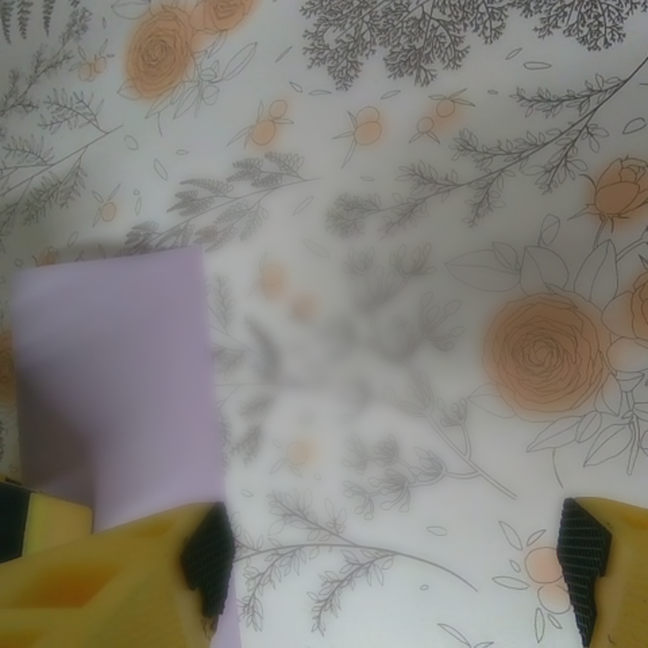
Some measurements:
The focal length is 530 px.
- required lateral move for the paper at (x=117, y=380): left
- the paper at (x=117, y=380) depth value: 24cm
